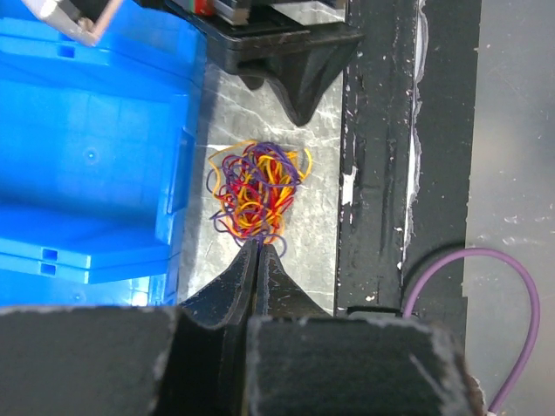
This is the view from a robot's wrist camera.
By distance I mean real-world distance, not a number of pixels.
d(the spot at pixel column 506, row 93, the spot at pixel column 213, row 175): 11.1 in
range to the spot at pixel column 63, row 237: 10.6 in
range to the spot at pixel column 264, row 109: 13.0 in
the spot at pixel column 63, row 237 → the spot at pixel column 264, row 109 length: 8.2 in
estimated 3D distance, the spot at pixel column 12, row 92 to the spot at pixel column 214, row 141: 8.5 in
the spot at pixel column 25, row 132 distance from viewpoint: 13.8 in
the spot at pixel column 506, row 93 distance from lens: 12.1 in
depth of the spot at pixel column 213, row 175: 13.4 in
